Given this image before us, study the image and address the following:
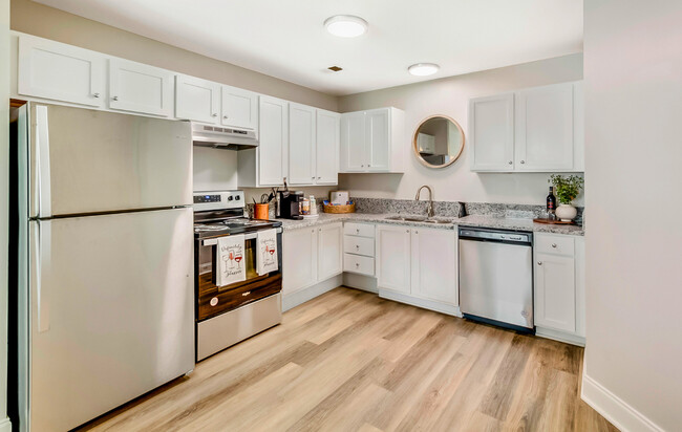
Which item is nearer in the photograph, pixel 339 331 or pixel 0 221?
pixel 0 221

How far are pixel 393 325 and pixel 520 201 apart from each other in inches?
71.8

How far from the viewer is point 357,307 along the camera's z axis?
12.2 ft

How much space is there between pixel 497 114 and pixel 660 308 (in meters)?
2.18

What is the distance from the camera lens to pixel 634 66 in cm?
180

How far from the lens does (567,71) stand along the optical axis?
3.29 m

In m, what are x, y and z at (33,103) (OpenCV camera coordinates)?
(-1.48, -0.54, 1.68)

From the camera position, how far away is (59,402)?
179 centimetres

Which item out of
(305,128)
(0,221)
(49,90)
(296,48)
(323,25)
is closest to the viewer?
(0,221)

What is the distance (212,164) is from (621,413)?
138 inches

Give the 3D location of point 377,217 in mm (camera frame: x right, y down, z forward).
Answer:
(423, 18, 4078)

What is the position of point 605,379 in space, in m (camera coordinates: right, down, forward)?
(1.53, 0.94, 2.02)

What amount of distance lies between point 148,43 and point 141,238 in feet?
6.03

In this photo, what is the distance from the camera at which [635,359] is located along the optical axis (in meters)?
1.84

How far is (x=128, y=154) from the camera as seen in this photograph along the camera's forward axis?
2.02m

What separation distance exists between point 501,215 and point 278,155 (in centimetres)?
243

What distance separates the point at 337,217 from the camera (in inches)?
160

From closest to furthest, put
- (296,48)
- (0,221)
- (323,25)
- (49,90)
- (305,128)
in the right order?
(0,221)
(49,90)
(323,25)
(296,48)
(305,128)

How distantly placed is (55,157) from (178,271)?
3.06 ft

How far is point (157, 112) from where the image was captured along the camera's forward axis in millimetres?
2707

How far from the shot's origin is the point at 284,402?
2.12m

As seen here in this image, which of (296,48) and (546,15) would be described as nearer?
(546,15)

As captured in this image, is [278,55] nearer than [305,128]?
Yes
